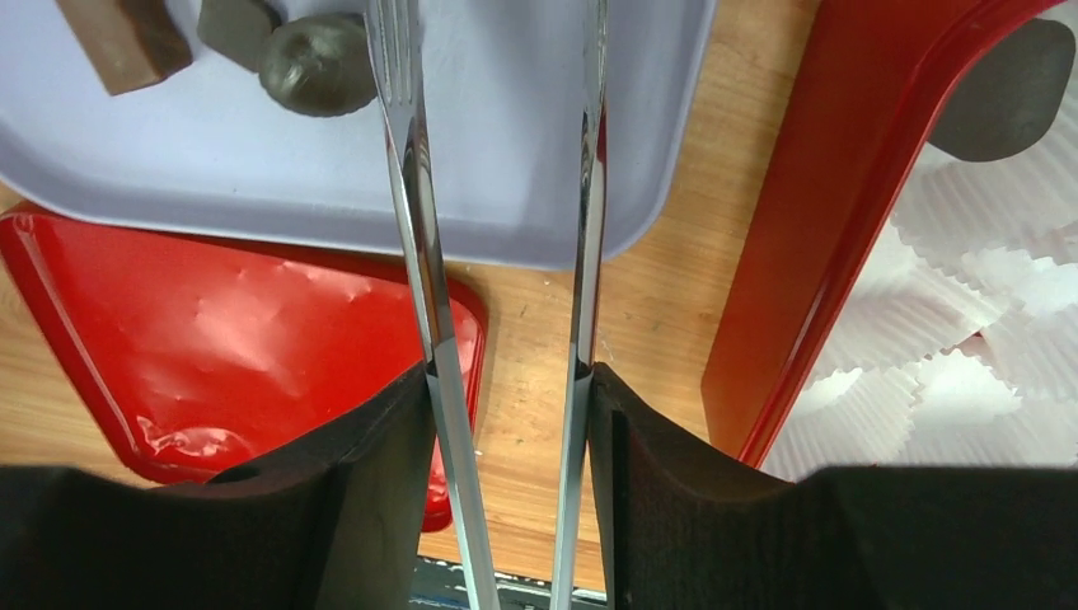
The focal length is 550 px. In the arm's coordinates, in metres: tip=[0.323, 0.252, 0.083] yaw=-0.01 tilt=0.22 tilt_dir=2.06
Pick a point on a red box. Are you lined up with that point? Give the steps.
Red box: at (814, 216)
Where the gripper would land: (531, 276)
Error right in the image ~ 0.073 m
Error up in the image ~ 0.042 m
Image right, in the arm's axes = (cos(yaw), sin(yaw)) = (cos(-0.01), sin(-0.01)) = (1.000, -0.010)
Image up, in the arm's axes = (-sin(yaw), cos(yaw)) = (0.010, 1.000)
Move = error right * image right + error up * image up = 0.073 * (1.000, -0.010) + 0.042 * (0.010, 1.000) = (0.073, 0.041) m
New position = tip + move = (0.323, 0.252) + (0.073, 0.041) = (0.396, 0.293) m
Length of the move = sqrt(0.073**2 + 0.041**2) = 0.084 m
Lined up (within 0.02 m)? 0.084 >= 0.02, so no
